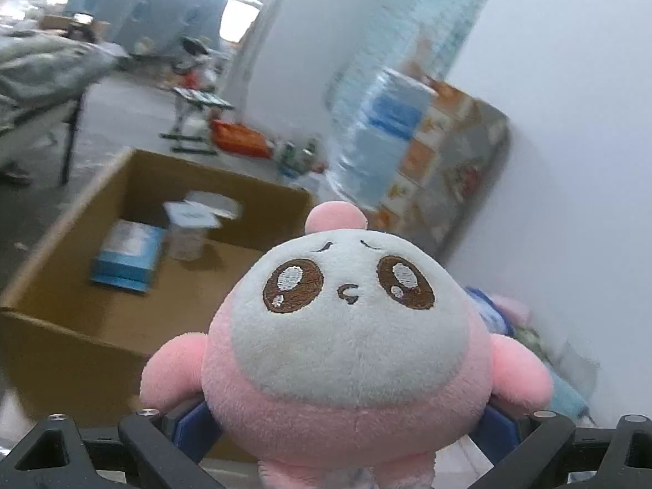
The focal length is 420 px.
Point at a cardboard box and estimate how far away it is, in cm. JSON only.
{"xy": [79, 341], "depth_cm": 21.5}
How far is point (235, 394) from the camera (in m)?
0.094
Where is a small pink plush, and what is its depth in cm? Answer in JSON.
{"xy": [347, 353], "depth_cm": 9.1}
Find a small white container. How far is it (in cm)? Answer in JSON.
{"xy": [190, 218], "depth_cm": 49.5}
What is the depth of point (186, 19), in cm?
295.2
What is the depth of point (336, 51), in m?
2.279
